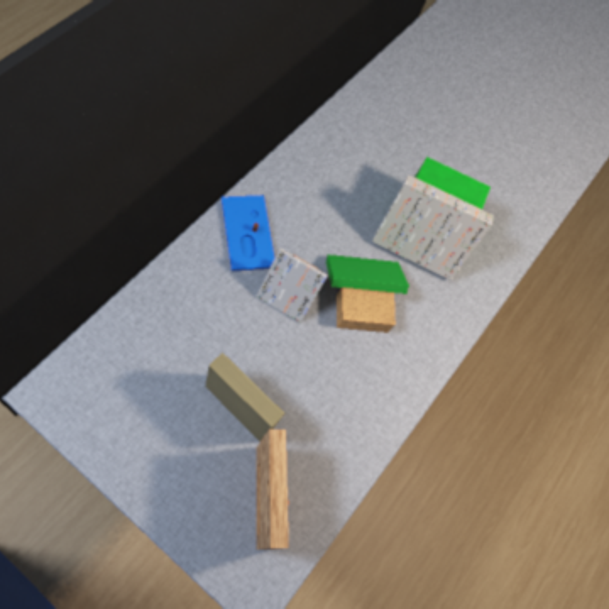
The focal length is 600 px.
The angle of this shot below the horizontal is 64 degrees.
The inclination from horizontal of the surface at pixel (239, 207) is 0 degrees.
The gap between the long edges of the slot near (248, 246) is 1.1 inches.
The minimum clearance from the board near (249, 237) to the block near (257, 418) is 7.9 inches.
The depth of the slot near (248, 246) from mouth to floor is 0.3 inches.
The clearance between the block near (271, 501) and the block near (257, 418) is 0.3 inches.
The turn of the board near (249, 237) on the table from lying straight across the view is 80 degrees.
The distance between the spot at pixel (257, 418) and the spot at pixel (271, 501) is 5.2 inches.
